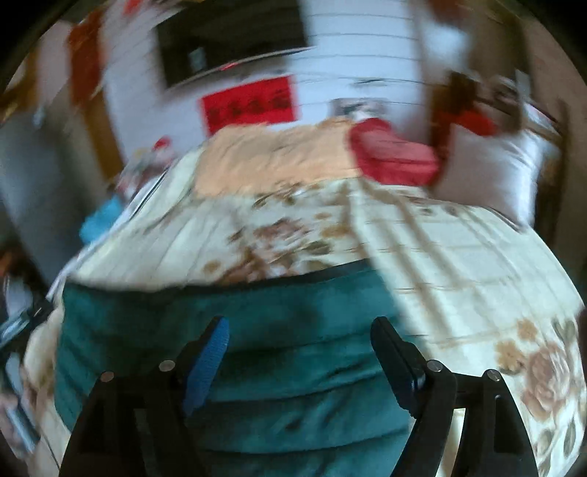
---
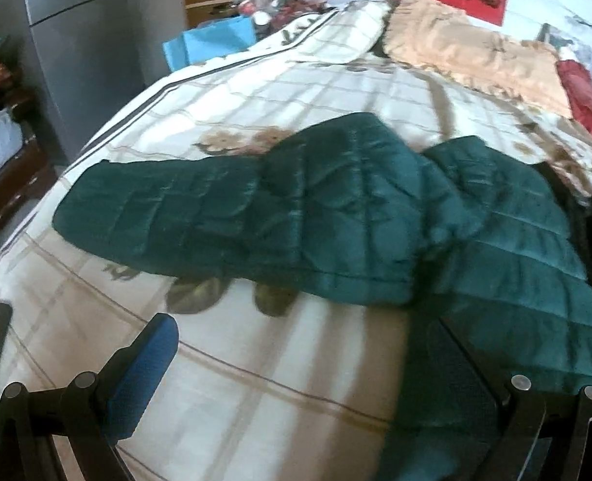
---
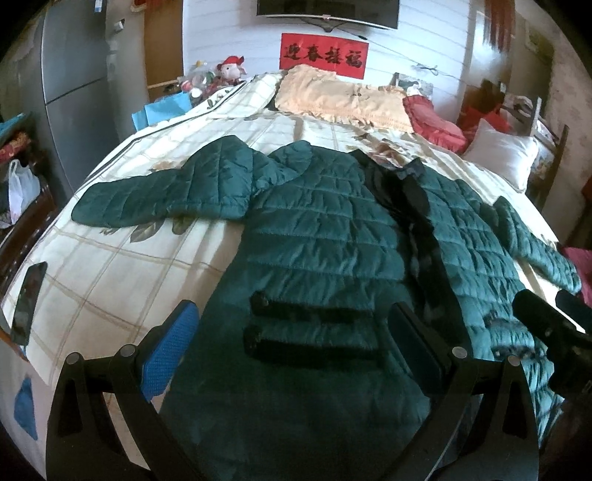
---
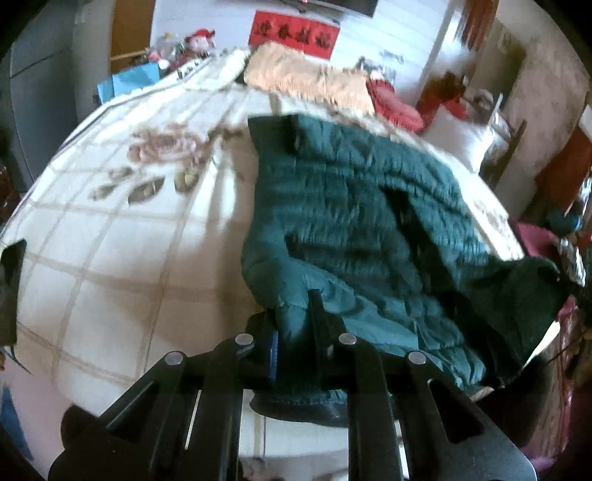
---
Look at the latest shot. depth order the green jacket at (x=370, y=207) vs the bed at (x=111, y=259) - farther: the green jacket
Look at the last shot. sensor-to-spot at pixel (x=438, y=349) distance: 181 millimeters
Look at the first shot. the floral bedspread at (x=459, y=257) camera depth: 336 millimeters
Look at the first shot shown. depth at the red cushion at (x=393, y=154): 684 millimeters
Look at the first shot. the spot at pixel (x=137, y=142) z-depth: 991 millimeters
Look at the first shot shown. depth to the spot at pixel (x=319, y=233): 451 millimeters
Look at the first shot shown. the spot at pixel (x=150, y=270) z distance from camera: 445 millimeters
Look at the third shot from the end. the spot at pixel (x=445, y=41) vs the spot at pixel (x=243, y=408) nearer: the spot at pixel (x=243, y=408)
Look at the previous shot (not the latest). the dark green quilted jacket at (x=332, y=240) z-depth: 253 millimeters
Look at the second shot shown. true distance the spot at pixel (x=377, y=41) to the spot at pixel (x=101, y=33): 1202 millimeters
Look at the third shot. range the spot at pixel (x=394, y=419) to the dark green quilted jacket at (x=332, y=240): 192 millimeters
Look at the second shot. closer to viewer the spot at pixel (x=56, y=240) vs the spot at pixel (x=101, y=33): the spot at pixel (x=56, y=240)
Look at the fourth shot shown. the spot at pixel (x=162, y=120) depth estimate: 419 millimeters
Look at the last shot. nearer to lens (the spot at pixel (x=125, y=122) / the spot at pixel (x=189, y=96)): the spot at pixel (x=125, y=122)
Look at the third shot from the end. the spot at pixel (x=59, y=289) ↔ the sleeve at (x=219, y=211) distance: 186 millimeters
